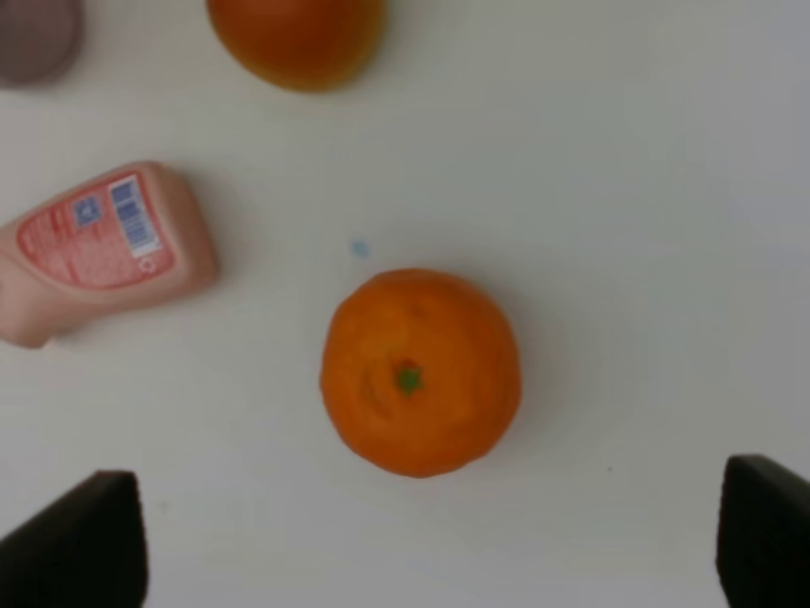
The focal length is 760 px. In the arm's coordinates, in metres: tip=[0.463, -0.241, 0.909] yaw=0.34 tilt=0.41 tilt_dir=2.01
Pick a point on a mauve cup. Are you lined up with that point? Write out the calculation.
Mauve cup: pixel (41, 31)
Spot straight below the gripper: (434, 407)
Error right in the image ≈ -0.157 m
Error up in the image ≈ 0.146 m
Image right, in the arm's axes = (cos(yaw), sin(yaw)) = (cos(0.34), sin(0.34)) = (0.943, 0.333)
Image up, in the arm's axes = (-sin(yaw), cos(yaw)) = (-0.333, 0.943)
Move = error right × image right + error up × image up = -0.157 × (0.943, 0.333) + 0.146 × (-0.333, 0.943) = (-0.197, 0.085) m
Target = tip + move = (0.463, -0.241) + (-0.197, 0.085) = (0.266, -0.156) m
Length of the move = √((-0.197)² + 0.085²) = 0.215 m
Lined up (within 0.02 m)? 0.215 ≥ 0.02, so no
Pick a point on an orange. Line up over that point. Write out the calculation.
Orange: pixel (420, 374)
Spot straight below the gripper: (434, 407)
Error right in the image ≈ -0.005 m
Error up in the image ≈ 0.010 m
Image right, in the arm's axes = (cos(yaw), sin(yaw)) = (cos(0.34), sin(0.34)) = (0.943, 0.333)
Image up, in the arm's axes = (-sin(yaw), cos(yaw)) = (-0.333, 0.943)
Move = error right × image right + error up × image up = -0.005 × (0.943, 0.333) + 0.010 × (-0.333, 0.943) = (-0.008, 0.008) m
Target = tip + move = (0.463, -0.241) + (-0.008, 0.008) = (0.455, -0.233) m
Length of the move = √((-0.008)² + 0.008²) = 0.011 m
Lined up already (within 0.02 m)? 0.011 < 0.02, so yes
